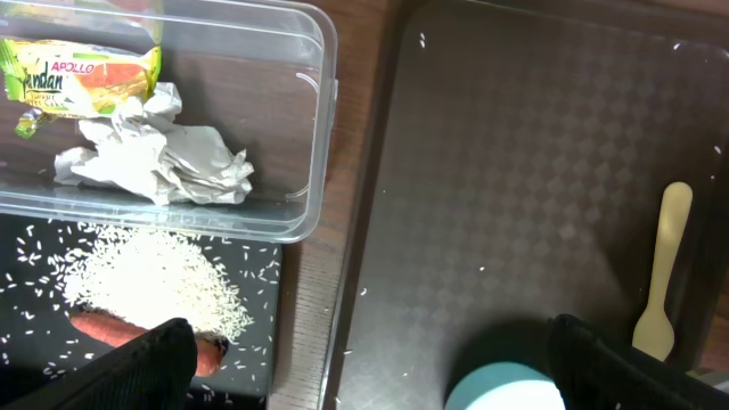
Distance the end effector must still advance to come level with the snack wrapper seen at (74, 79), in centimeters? 21.9 cm
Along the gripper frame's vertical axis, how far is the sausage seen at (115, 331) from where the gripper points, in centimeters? down: 16.0 cm
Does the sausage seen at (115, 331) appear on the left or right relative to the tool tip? left
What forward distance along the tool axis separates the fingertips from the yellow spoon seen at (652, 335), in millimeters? 156 mm
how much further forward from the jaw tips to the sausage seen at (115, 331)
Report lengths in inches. 6.3 in
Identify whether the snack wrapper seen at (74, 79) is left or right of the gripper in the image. left
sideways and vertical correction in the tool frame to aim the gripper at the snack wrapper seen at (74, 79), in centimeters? left: 22.1 cm, up: 3.6 cm
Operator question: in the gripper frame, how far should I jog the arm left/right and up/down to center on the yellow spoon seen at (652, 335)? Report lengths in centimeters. right: 23.8 cm, down: 16.0 cm
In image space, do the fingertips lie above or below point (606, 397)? above
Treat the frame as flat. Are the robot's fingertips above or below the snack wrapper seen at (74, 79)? below
